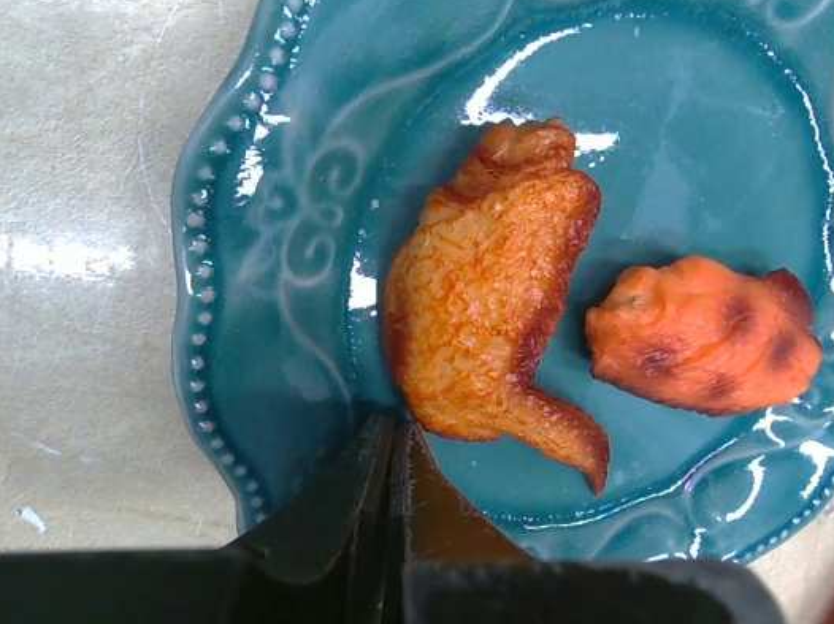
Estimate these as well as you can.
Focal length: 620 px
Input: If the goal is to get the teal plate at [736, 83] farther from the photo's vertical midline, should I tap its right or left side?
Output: left
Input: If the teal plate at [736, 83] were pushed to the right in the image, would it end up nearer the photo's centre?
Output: no
